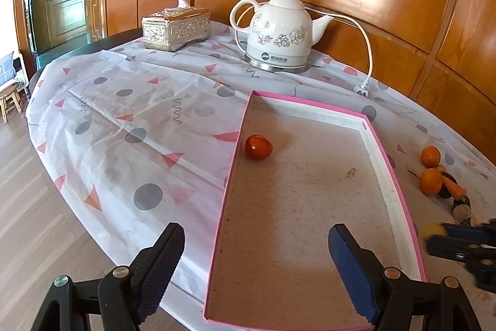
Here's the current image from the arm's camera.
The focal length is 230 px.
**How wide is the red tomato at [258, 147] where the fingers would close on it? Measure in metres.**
Something like 0.030 metres.

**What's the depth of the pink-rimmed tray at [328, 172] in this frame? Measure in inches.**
Close to 10.5 inches.

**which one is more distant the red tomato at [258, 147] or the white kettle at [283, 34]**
The white kettle, by depth.

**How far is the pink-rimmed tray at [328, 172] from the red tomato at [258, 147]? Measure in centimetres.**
My estimate is 9.1 centimetres.

